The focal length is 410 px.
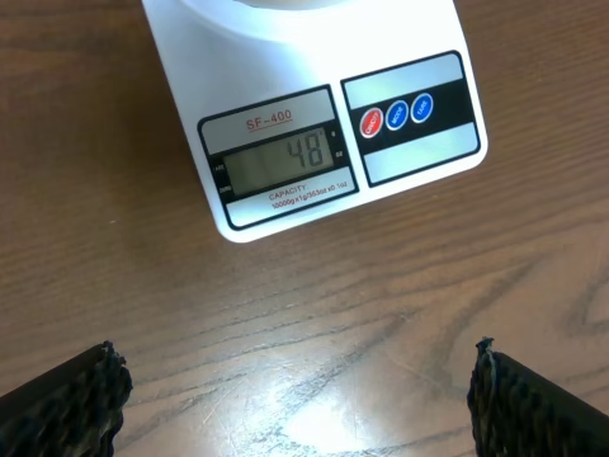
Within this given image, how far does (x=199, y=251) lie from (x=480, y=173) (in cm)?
16.4

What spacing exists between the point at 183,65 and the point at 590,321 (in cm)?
27.2

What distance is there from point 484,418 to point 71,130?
211 millimetres

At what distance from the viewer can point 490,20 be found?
243 mm

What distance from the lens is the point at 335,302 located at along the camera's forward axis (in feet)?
0.729

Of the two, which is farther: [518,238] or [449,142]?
[518,238]

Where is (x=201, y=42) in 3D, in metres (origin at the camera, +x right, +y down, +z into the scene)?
(-0.048, -0.085, 0.189)

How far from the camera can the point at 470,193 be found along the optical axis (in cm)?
23.8

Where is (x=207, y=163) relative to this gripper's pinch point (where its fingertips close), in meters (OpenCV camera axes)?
(-0.044, -0.065, 0.099)

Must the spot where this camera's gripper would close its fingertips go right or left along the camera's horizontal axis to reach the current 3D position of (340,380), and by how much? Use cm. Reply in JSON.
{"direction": "right", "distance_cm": 2.1}

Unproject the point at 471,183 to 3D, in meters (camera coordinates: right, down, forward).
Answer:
(0.096, -0.026, 0.238)

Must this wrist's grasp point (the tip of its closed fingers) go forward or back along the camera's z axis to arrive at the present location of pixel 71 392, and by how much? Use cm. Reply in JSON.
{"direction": "back", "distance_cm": 1.9}

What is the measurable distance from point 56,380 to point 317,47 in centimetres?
17.9

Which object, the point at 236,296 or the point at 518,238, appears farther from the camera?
the point at 518,238

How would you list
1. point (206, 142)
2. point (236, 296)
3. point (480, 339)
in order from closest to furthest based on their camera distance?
1. point (206, 142)
2. point (236, 296)
3. point (480, 339)

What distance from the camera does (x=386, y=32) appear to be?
20.8cm

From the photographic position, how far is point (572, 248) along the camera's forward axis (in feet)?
0.815

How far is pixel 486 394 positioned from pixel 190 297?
153mm

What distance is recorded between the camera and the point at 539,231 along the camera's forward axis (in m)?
0.245

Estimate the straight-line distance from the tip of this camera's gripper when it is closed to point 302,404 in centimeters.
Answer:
13.6

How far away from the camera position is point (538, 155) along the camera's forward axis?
246 millimetres

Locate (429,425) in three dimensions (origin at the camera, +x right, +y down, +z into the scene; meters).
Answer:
(0.070, 0.111, 0.230)

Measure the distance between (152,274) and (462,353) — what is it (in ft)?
0.574

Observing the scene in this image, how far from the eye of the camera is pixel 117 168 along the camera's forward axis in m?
0.205

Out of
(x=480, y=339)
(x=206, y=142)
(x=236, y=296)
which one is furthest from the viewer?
(x=480, y=339)

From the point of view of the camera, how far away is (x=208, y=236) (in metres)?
0.211

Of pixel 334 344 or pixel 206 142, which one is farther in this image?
pixel 334 344
